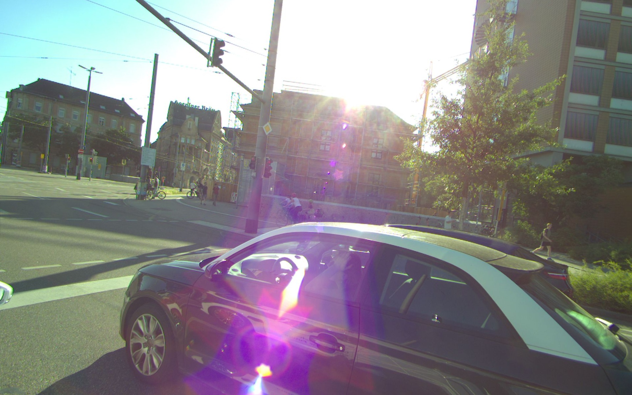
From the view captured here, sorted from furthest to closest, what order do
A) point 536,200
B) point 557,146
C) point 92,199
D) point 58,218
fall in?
point 536,200
point 92,199
point 58,218
point 557,146

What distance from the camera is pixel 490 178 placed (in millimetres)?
8694

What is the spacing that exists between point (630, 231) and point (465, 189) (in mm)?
22343

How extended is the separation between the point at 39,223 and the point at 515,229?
92.0ft

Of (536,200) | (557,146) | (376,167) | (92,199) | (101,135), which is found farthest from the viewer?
(101,135)

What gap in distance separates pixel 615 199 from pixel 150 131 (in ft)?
115

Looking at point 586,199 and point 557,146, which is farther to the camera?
point 586,199

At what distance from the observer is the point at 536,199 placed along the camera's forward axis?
24.5 metres

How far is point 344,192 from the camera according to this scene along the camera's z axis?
3739 centimetres

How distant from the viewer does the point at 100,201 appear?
1921 centimetres

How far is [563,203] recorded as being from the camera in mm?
22219

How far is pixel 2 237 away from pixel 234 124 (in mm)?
31365

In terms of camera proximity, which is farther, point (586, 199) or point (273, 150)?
point (273, 150)

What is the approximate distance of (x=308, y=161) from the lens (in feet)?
123

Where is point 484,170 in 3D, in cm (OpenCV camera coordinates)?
(442, -91, 860)

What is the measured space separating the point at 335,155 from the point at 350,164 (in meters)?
2.04

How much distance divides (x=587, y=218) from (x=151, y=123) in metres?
31.4

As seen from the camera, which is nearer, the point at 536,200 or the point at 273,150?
the point at 536,200

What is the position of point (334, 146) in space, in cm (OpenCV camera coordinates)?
(198, -660, 3741)

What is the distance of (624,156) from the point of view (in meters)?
26.3

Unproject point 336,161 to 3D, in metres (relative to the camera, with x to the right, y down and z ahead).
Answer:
(2.13, -4.82, 36.26)

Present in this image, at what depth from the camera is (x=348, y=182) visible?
3813 cm

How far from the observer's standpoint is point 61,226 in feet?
30.5
